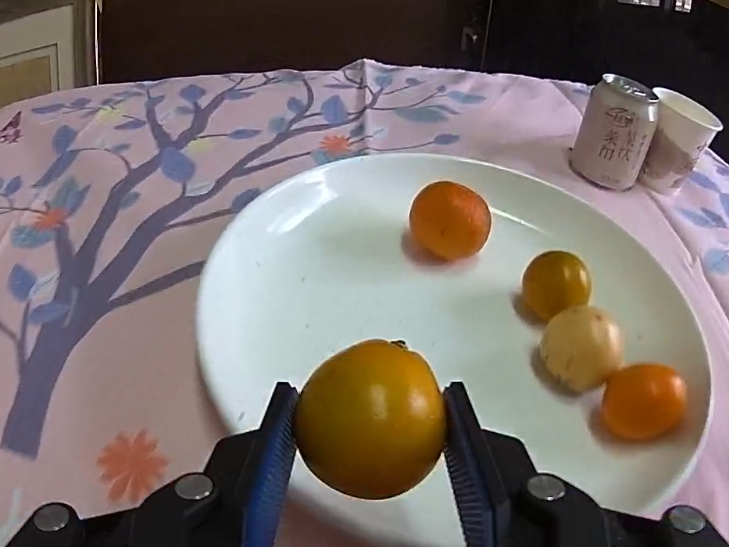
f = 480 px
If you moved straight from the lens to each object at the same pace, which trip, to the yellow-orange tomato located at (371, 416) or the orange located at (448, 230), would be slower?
the orange

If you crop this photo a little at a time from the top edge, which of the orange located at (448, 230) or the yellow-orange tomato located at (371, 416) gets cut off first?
the orange

